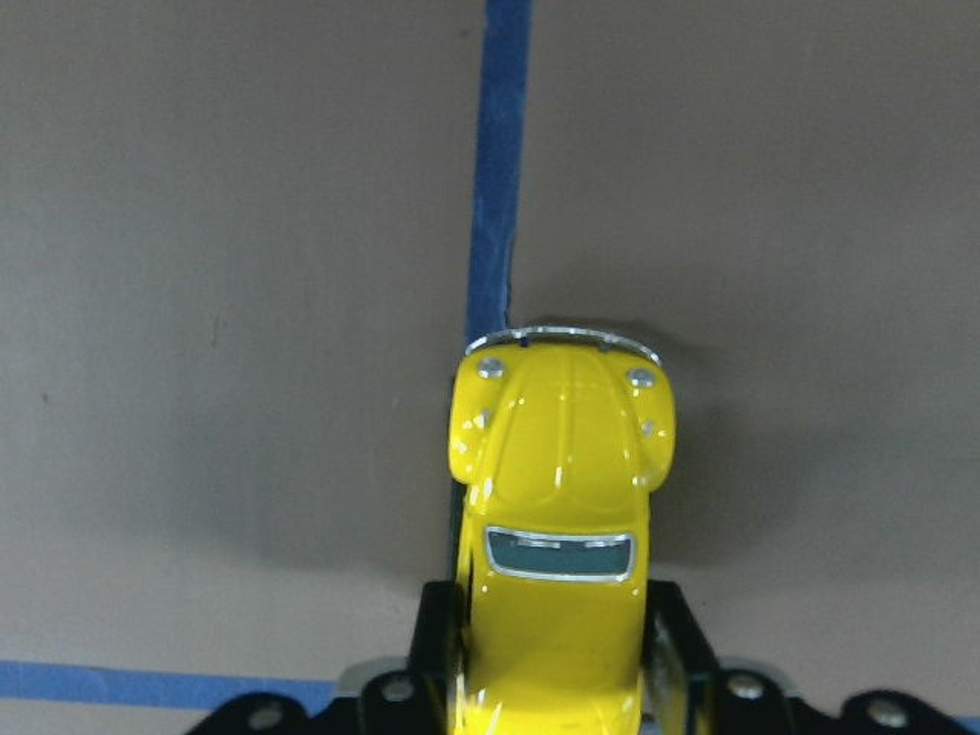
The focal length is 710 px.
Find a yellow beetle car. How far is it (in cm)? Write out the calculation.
Position in the image: (562, 409)
Edges: (460, 530), (648, 530)
Size in pixels = 648 − 460 = 188 px
Real size ≈ 3.8 cm
Distance from the camera = focal length × real size / size in pixels = 710 × 3.8 / 188 = 14.4 cm
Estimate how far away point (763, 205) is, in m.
0.158
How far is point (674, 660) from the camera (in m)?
0.126
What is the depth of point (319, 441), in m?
0.166
